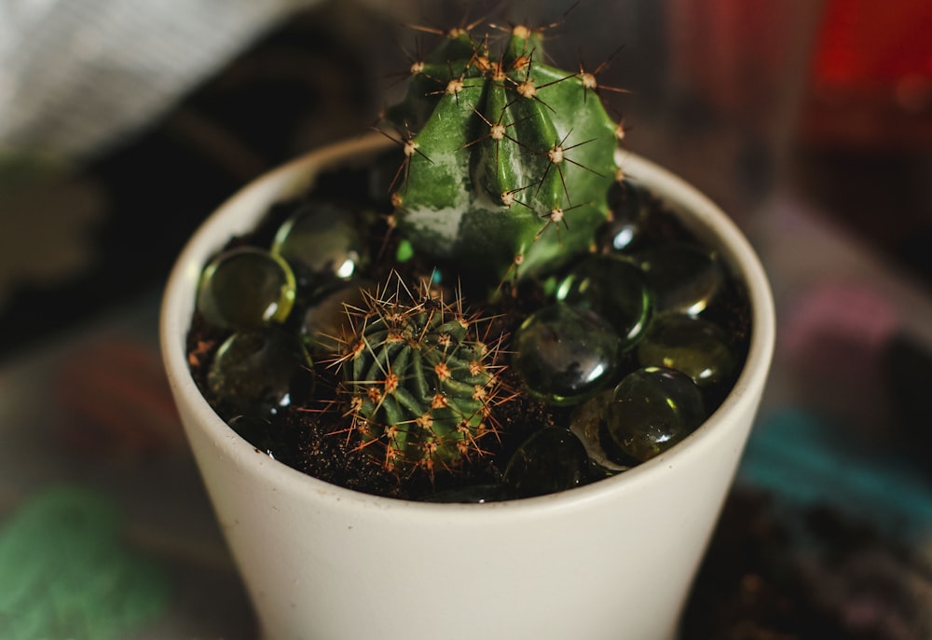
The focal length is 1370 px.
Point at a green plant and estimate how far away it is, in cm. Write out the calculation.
Location: (501, 155)
Edge pixels: (460, 30), (539, 272)
Size in the image = sqrt((539 - 460)^2 + (272 - 30)^2) = 255 px
True size ≈ 4.4 cm
Distance = focal length * true size / size in the image = 1370 * 4.4 / 255 = 23.6 cm
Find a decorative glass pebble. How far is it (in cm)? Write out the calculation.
Location: (565, 353)
Edge pixels: (514, 356), (620, 348)
Size in the image = sqrt((620 - 514)^2 + (356 - 348)^2) = 106 px
True size ≈ 1.8 cm
Distance = focal length * true size / size in the image = 1370 * 1.8 / 106 = 23.3 cm
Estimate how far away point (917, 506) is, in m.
0.32
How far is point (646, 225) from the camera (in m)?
0.27
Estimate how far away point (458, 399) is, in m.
0.22
